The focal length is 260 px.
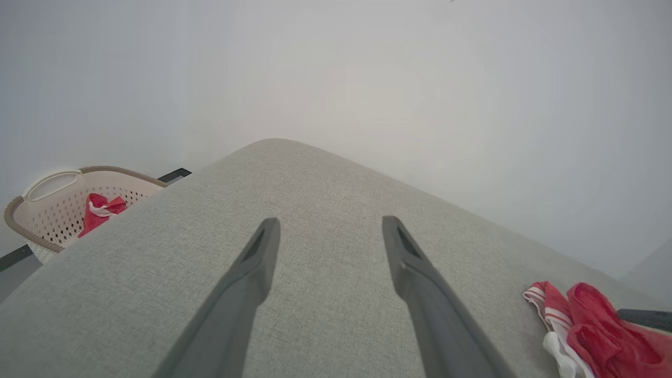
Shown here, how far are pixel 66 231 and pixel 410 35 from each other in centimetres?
86.9

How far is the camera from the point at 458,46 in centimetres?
51.4

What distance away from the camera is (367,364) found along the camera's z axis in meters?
0.212

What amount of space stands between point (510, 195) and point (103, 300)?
2.494ft

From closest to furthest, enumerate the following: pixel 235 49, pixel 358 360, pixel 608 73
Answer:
pixel 358 360 → pixel 608 73 → pixel 235 49

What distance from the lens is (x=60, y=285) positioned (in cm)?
19.0

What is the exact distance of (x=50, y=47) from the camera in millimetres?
429

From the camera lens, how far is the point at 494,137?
0.585 m

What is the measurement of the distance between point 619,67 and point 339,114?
0.562 m

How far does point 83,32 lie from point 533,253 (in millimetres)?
904

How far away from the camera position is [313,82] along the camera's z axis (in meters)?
0.640

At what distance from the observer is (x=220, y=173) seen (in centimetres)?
36.8

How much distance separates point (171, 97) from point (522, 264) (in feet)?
2.969

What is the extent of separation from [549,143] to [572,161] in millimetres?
73

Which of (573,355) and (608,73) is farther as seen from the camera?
(608,73)

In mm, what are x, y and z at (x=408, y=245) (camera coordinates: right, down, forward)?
(26, 22, 91)

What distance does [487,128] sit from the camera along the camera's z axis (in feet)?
1.906

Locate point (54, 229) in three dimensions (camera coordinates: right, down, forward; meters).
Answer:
(-0.604, 0.099, 0.528)

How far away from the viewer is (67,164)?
53.8cm

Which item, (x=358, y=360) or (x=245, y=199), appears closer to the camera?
(x=358, y=360)

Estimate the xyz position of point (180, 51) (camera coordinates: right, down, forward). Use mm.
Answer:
(-421, -360, 691)

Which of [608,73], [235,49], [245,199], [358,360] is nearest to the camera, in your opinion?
[358,360]

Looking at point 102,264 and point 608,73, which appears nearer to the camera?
point 102,264
